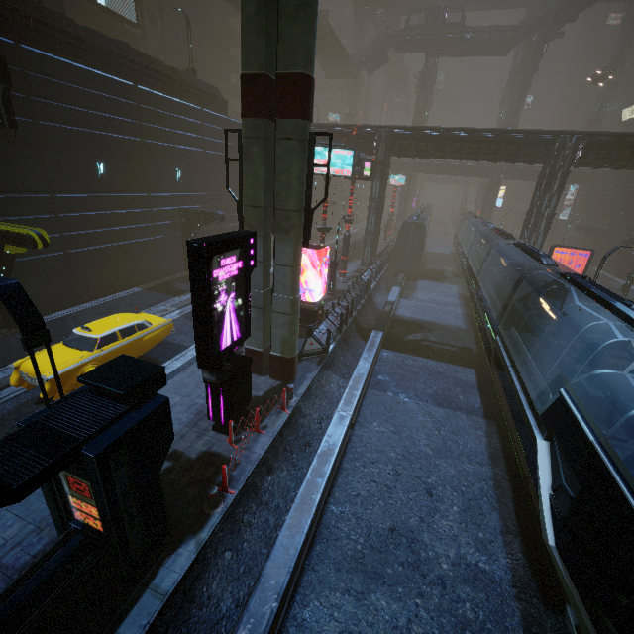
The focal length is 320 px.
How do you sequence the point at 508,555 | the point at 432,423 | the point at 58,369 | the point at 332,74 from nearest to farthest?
the point at 508,555 → the point at 58,369 → the point at 432,423 → the point at 332,74

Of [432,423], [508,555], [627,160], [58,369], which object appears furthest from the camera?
[627,160]

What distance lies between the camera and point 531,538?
878 cm

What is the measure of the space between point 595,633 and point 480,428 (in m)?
7.52

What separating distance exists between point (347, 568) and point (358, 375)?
7.47m

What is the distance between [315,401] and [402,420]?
11.9ft

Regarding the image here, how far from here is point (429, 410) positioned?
44.5ft

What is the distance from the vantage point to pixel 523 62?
51.3 metres

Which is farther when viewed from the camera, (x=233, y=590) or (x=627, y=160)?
(x=627, y=160)

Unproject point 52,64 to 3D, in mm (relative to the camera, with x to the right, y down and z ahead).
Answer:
(-12258, -11663, 14664)

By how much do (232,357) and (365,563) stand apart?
6.29m

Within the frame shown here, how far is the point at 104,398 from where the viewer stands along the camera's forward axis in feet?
19.3

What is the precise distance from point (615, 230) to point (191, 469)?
170ft

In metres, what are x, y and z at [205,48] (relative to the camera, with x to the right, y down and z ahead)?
(-12.97, -31.31, 36.91)

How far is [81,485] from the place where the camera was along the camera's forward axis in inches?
222

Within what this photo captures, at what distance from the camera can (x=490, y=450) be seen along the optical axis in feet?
38.4

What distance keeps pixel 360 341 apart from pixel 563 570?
12936 mm

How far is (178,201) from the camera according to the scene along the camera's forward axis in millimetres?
23562

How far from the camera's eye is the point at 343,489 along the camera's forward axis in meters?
9.73

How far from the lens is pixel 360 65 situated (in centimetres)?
5612

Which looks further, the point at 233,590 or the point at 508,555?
the point at 508,555

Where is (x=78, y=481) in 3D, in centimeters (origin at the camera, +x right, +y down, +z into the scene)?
(-423, 293, 563)
